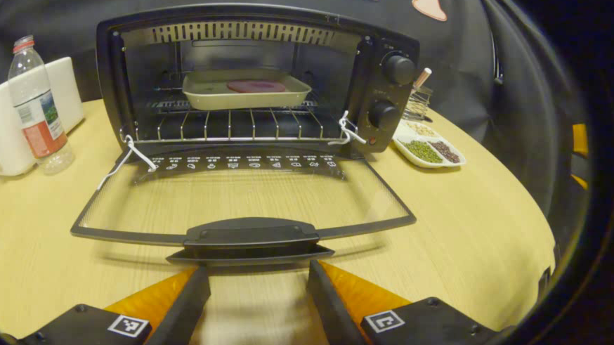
the point at (144, 145) range from camera (millimeters) = 210
the dish at pixel (426, 150) range from camera (millimeters) = 359
the point at (69, 120) range from camera (millimeters) = 232
the point at (140, 297) range from camera (millimeters) = 76
the point at (171, 282) range from camera (millimeters) = 100
